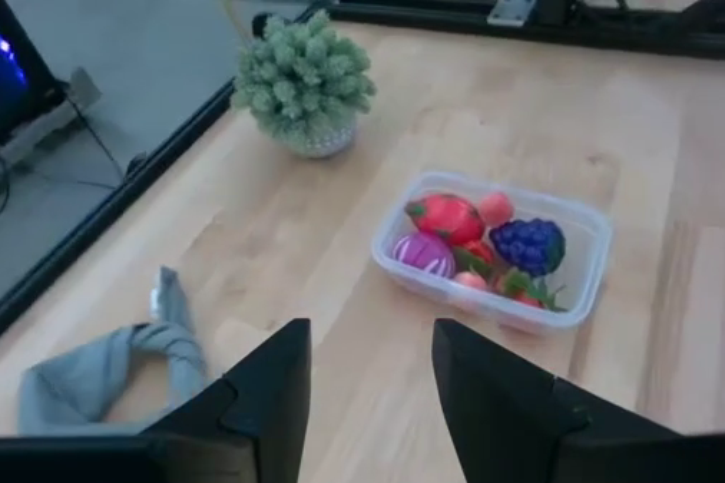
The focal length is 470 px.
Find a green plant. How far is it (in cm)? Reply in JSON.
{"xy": [303, 83], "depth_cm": 46.2}
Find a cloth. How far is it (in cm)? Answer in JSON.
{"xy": [73, 386], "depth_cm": 38.2}
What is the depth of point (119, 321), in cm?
44.9
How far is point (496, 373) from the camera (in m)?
0.076
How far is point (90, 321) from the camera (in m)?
0.454
